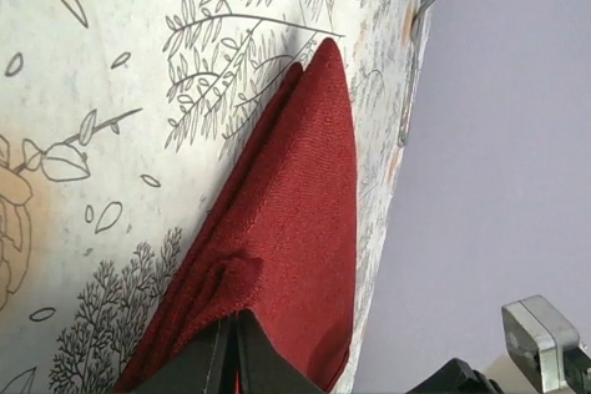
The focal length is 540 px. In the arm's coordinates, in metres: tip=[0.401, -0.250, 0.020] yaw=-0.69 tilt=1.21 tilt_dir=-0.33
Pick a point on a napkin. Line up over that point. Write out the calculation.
Napkin: pixel (296, 228)
Going straight down, the gripper lands at: (200, 305)
Offset right in the picture ≈ 0.045 m
Offset up in the picture ≈ 0.005 m
Picture right, in the arm's axes = (cos(yaw), sin(yaw)) = (cos(-0.69), sin(-0.69)) = (0.771, -0.637)
Picture up, in the arm's axes = (-sin(yaw), cos(yaw)) = (0.637, 0.771)
Move = offset right · picture right + offset up · picture up = 0.045 · (0.771, -0.637) + 0.005 · (0.637, 0.771) = (0.038, -0.025) m
Target = tip + move = (0.401, -0.250) + (0.038, -0.025) = (0.439, -0.275) m
Distance to move = √(0.038² + (-0.025)²) = 0.045 m
Lined up already (within 0.02 m)? 0.045 ≥ 0.02, so no
